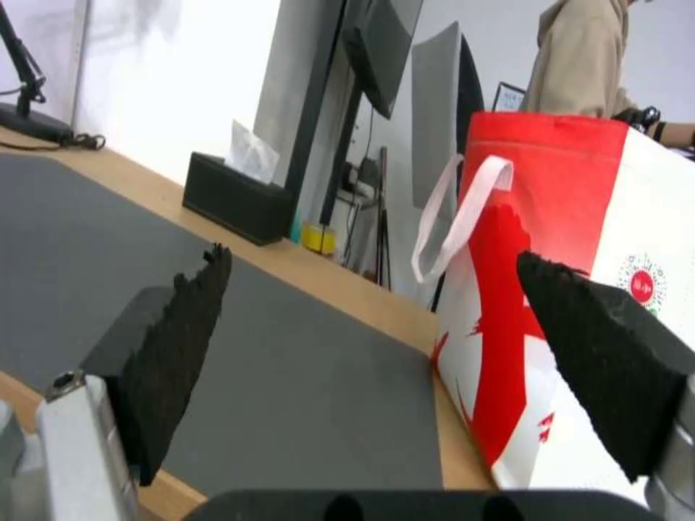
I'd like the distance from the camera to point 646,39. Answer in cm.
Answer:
252.3 cm
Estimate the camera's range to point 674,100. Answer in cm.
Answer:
251.9 cm
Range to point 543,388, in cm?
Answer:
31.5 cm
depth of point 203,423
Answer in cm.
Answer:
30.1 cm
